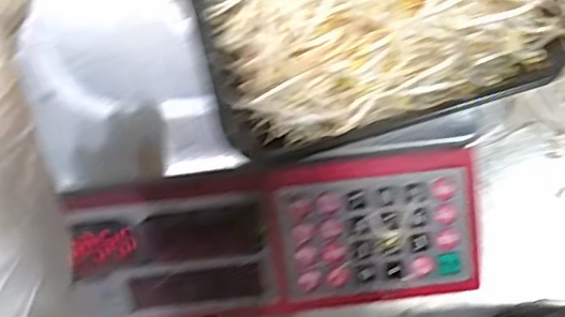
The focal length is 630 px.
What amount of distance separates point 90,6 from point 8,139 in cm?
16.7

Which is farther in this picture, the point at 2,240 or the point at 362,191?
the point at 362,191

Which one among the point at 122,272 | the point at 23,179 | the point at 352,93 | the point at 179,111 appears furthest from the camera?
the point at 122,272

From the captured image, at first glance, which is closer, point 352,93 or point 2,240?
point 2,240

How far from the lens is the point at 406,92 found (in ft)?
0.997

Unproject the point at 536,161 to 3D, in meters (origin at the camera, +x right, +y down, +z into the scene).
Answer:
(0.186, 0.003, 0.439)

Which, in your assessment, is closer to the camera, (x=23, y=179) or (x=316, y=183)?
(x=23, y=179)

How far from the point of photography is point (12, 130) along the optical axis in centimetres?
25.1

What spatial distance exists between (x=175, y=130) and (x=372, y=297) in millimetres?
164

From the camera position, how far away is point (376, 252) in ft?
1.318

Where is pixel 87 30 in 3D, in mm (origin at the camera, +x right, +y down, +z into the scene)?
(-114, -77, 392)

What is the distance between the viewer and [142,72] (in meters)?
0.385

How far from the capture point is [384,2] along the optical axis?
0.902 feet

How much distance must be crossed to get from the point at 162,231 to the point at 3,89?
0.578ft

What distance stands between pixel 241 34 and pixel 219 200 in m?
0.122

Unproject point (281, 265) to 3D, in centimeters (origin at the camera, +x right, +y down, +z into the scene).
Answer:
(0.1, 6.6, 41.0)

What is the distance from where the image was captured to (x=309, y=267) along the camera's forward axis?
411 mm

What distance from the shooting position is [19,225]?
256mm

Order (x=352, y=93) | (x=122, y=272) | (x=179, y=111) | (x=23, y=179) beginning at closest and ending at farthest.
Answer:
(x=23, y=179) < (x=352, y=93) < (x=179, y=111) < (x=122, y=272)

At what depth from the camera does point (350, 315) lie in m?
0.445

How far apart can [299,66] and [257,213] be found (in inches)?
5.05

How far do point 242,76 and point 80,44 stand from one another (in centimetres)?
12.8

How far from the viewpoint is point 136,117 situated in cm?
37.9
